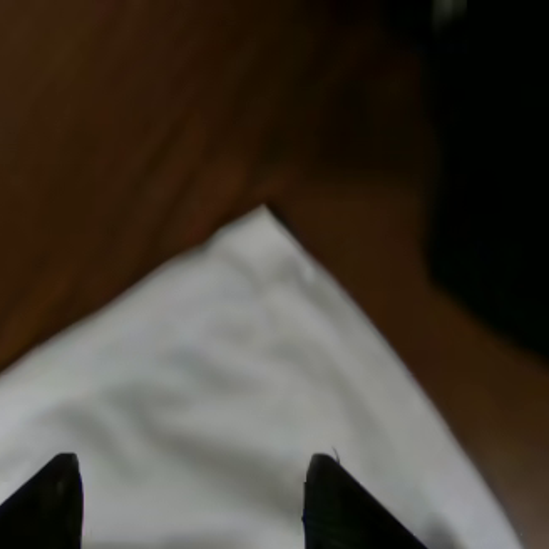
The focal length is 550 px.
Robot, how far are your fingertips from the white fabric at x=230, y=375? Tell me briefly. Answer: It's 14.6 cm.
